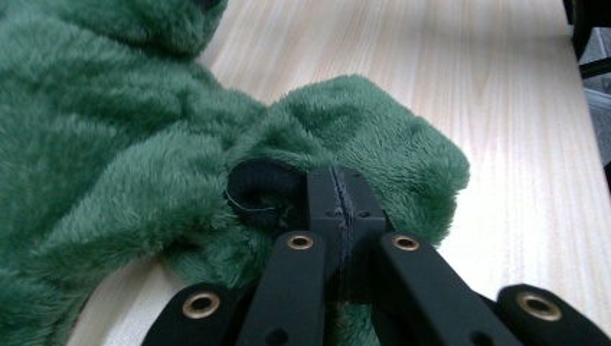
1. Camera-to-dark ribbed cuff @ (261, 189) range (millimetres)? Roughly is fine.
102 mm
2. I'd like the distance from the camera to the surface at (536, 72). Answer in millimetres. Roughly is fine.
201 mm
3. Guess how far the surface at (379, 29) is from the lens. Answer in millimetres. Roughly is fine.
207 mm
